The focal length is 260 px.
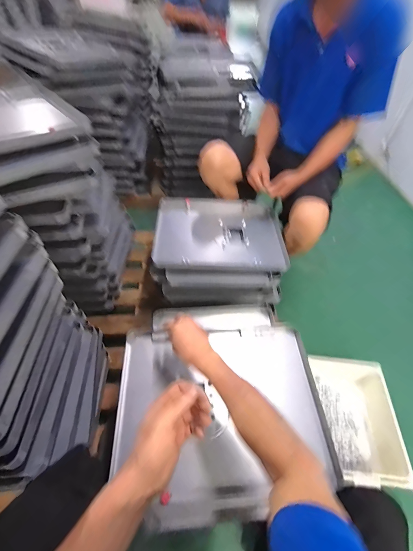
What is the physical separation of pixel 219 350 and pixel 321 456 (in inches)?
12.53

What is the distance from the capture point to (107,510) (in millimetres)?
271

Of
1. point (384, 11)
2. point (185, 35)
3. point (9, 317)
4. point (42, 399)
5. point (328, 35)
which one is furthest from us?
point (185, 35)

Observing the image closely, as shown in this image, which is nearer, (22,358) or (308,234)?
(22,358)

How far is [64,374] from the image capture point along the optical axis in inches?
25.67

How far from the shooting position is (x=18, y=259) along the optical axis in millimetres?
448

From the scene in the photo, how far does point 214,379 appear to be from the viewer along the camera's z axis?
460 millimetres

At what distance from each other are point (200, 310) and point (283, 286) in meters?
1.095

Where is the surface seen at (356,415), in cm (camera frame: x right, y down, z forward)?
(56.2, 52.4, 96.4)

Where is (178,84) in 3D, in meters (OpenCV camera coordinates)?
(-0.129, -0.883, 1.193)

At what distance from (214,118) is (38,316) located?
1250 mm

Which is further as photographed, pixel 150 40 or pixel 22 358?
pixel 150 40

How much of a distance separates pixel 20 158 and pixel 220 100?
99.9cm

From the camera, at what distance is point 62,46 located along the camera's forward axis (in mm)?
1164

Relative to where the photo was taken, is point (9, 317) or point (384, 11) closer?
point (9, 317)

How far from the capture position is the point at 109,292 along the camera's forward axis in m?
1.030

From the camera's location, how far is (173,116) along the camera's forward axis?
1.310 m

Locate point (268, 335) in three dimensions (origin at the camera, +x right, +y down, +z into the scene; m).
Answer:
(0.169, 0.163, 0.704)

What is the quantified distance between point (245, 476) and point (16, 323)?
51.8 cm

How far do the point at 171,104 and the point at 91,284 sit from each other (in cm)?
95.8

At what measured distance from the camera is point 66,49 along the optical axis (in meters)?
1.176

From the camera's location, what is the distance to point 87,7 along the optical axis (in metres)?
1.495

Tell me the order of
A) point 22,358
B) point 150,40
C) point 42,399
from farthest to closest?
point 150,40 → point 42,399 → point 22,358
